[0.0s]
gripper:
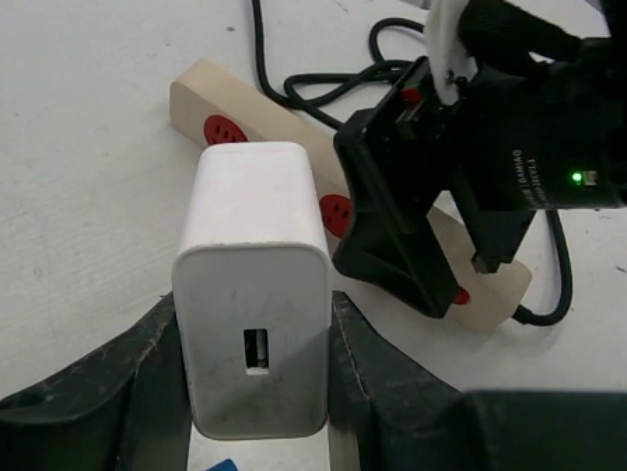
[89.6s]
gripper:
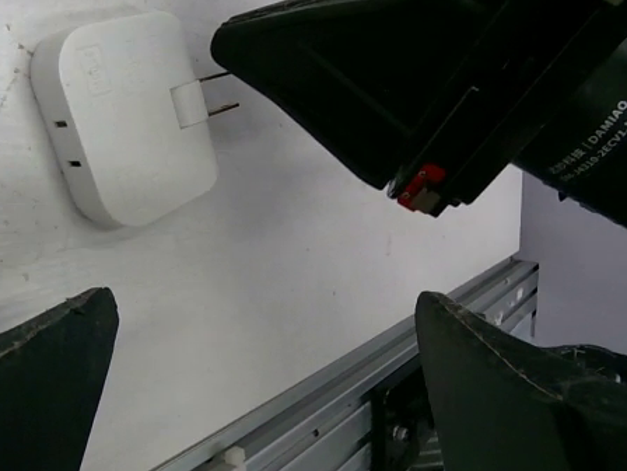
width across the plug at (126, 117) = 56 millimeters
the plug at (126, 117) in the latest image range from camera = 176 millimeters
